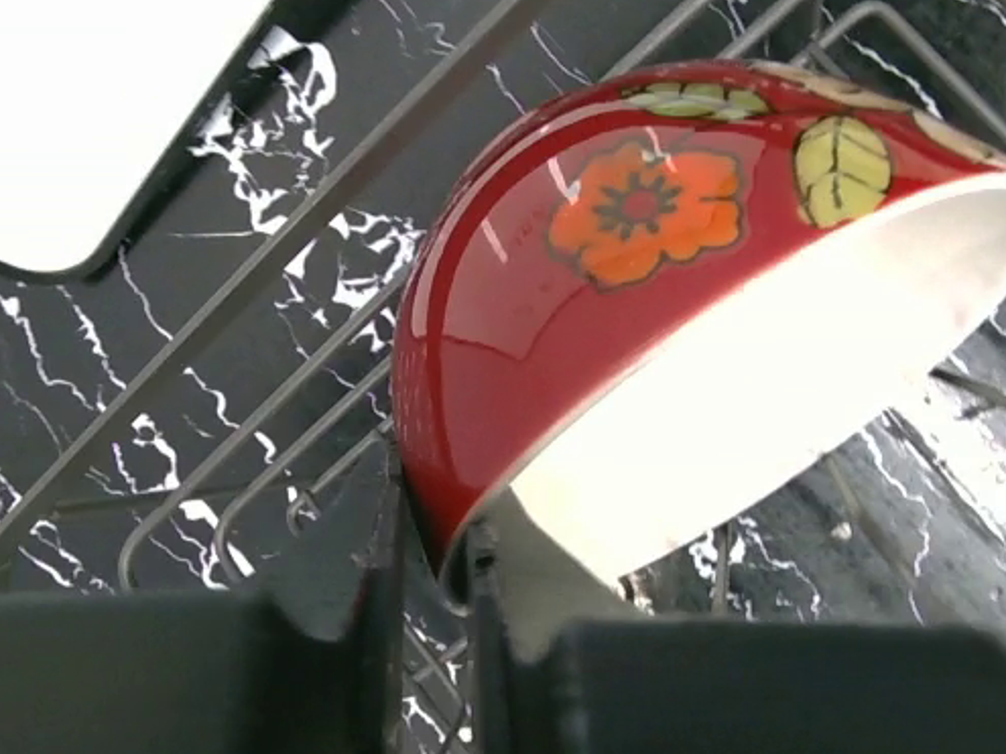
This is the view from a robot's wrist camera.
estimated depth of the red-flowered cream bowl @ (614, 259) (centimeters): 10.6
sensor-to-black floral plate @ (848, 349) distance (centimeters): not in this picture
